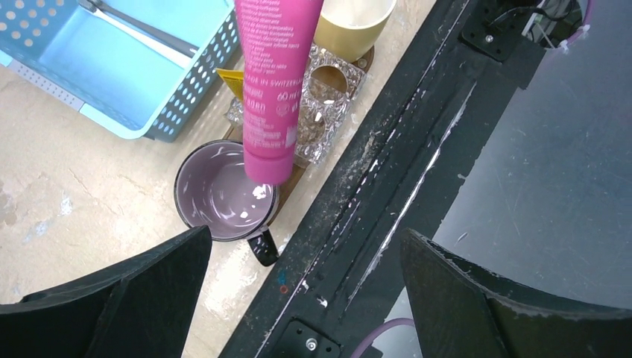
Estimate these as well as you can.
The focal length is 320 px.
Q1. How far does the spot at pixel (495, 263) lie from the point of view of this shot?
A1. ~40.0 centimetres

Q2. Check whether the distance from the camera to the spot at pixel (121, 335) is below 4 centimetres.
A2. no

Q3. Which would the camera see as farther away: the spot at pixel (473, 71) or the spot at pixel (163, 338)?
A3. the spot at pixel (473, 71)

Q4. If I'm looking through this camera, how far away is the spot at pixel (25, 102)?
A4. ~38.6 centimetres

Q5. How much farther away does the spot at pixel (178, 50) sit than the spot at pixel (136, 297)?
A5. ~30.8 centimetres

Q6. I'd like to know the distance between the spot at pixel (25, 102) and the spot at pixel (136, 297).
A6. ~44.8 centimetres

